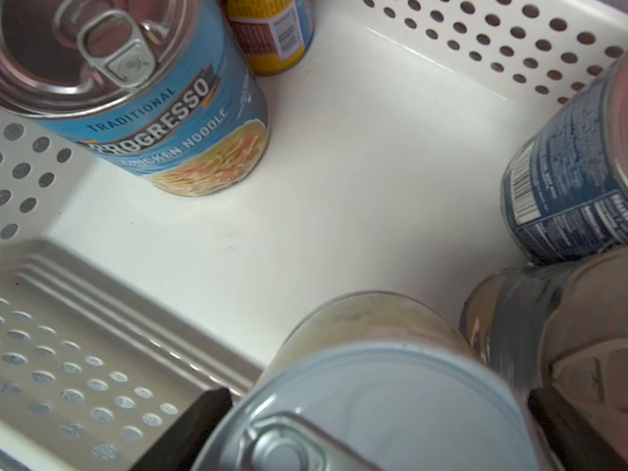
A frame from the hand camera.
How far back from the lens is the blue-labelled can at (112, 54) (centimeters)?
14.1 centimeters
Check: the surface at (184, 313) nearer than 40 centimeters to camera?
yes
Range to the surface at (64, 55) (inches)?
5.7 inches
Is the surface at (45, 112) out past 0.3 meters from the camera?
no
